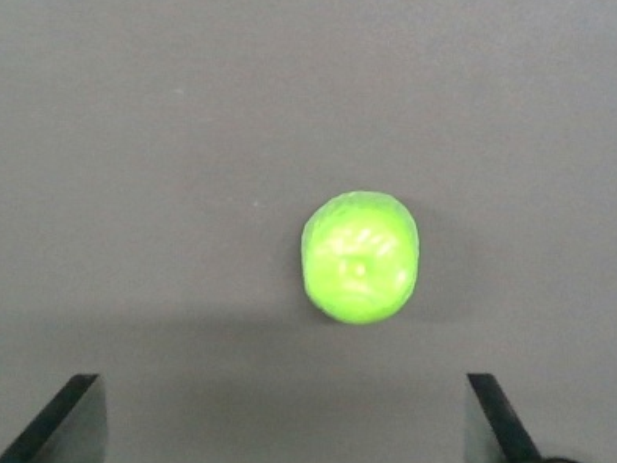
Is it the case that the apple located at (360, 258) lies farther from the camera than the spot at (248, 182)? No.
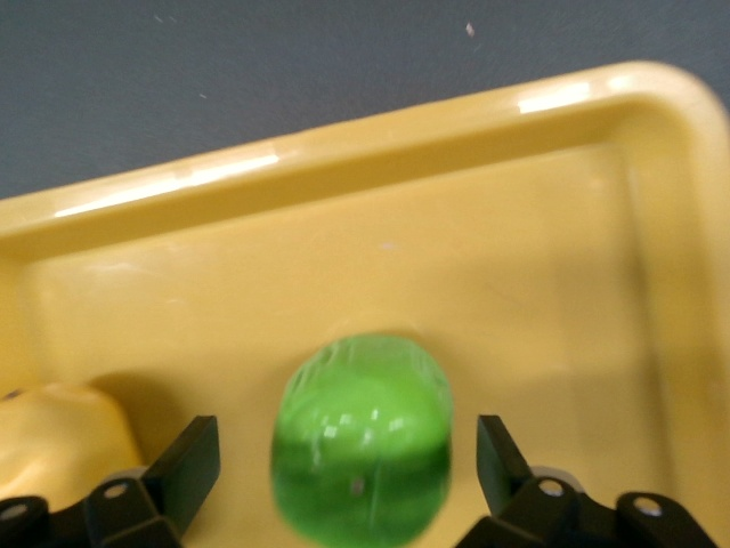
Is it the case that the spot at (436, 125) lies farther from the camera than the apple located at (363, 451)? Yes.
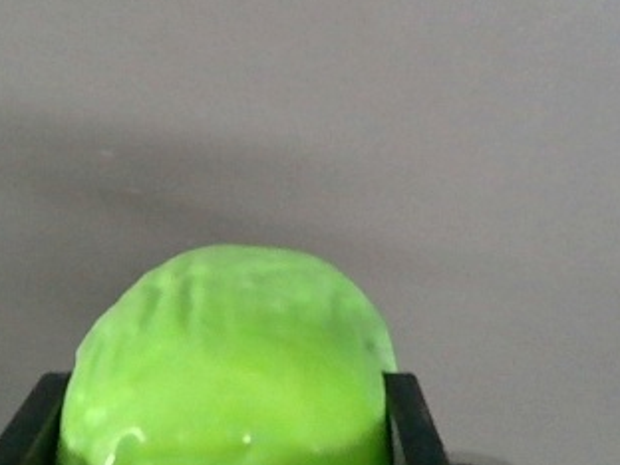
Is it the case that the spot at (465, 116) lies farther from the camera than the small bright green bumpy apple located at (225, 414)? Yes.
